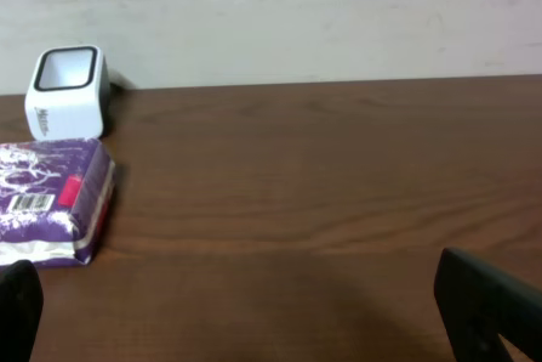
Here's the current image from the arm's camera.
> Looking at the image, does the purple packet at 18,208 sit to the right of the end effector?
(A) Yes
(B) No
(B)
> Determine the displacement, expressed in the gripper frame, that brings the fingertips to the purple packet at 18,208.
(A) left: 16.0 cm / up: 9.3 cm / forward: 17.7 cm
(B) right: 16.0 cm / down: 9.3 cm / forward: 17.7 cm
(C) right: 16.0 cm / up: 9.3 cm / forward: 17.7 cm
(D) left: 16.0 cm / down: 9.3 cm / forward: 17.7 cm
(D)
